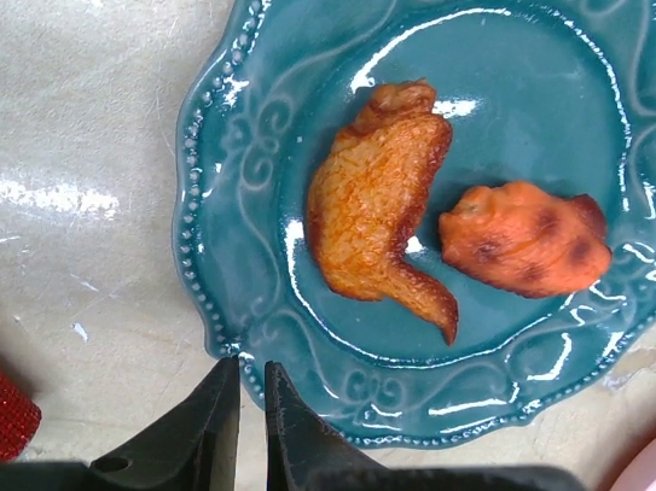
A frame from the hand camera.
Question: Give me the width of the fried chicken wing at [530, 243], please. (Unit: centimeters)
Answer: I'd estimate 4.1 cm.

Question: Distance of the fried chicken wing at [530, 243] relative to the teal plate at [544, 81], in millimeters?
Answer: Approximately 62 mm.

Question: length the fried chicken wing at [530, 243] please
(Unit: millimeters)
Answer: About 70 mm, I think.

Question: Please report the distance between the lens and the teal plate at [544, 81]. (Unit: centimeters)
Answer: The depth is 17.5 cm.

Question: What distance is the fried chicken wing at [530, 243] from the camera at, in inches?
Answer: Somewhere near 6.7 in.

